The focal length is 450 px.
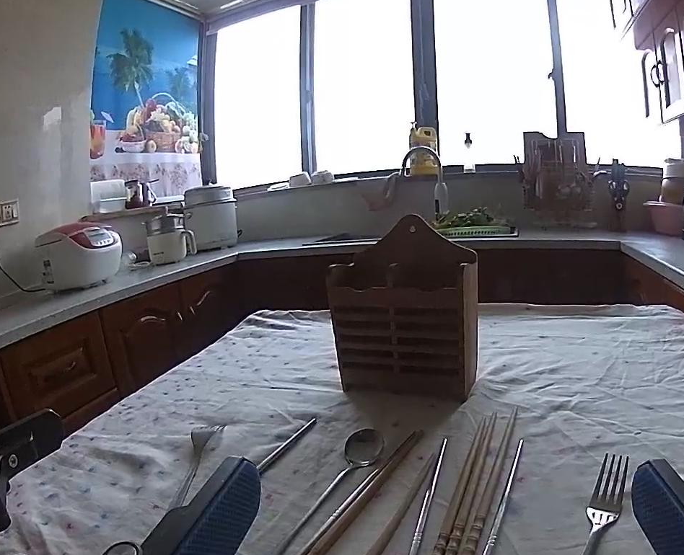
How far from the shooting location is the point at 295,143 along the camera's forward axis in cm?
242.1

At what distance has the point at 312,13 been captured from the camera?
226.1 cm

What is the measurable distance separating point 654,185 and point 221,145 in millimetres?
2348

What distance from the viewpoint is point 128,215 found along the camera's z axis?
186.7 centimetres

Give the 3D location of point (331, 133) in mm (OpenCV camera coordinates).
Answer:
(-82, -784, 2353)

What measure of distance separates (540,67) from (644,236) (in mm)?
1063

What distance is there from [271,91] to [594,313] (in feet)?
7.488

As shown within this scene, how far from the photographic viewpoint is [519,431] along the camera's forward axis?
346 mm

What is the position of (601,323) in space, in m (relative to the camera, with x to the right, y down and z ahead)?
(0.396, 0.065, 0.599)

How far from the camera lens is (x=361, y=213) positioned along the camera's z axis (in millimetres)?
2113

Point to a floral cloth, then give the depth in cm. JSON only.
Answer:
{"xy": [616, 370], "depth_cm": 43.1}

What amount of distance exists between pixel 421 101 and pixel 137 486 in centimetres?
214.9

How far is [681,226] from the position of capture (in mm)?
1276

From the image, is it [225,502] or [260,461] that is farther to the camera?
[260,461]

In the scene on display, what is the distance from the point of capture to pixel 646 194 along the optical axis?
1.508m

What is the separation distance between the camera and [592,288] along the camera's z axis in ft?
4.202

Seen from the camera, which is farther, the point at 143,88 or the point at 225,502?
the point at 143,88
